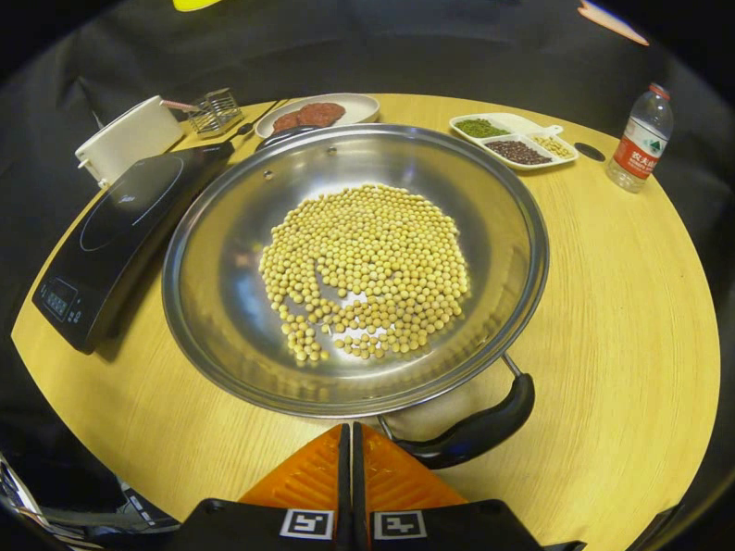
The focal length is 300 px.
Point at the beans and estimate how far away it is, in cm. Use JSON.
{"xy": [366, 266], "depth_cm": 22.8}
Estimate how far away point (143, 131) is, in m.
0.388
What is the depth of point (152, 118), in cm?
39.1
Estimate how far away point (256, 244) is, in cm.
24.7
